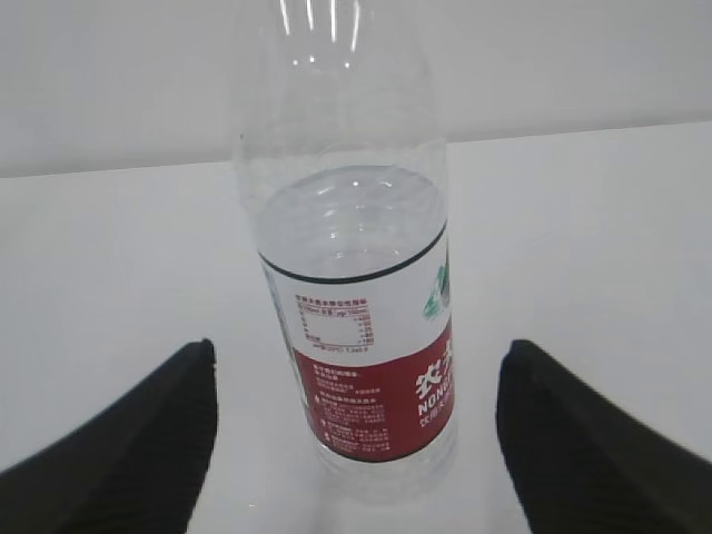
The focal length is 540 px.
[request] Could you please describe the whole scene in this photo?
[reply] A clear plastic bottle with a red and white label stands upright on a plain, pale surface, with its top cut off by the edge of the photo. Two dark, blurry gripper fingers reach in from the lower left and lower right. Nothing else is on the surface in view.
[request] Depth to pixel <586, 314>, please. Measure in centimeters.
[reply] 30 cm
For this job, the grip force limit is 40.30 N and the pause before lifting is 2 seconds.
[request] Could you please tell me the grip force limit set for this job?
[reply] 40.30 N
[request] Is it pixel <411, 415> or the bottle at <367, 334> that's farther from the camera?
[reply] Pixel <411, 415>
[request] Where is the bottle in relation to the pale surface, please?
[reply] Standing on it
[request] Need to know if pixel <336, 314> is further from the camera than pixel <248, 330>. True or false?
[reply] False
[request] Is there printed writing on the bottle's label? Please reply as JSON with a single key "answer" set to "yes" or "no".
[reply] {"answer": "yes"}
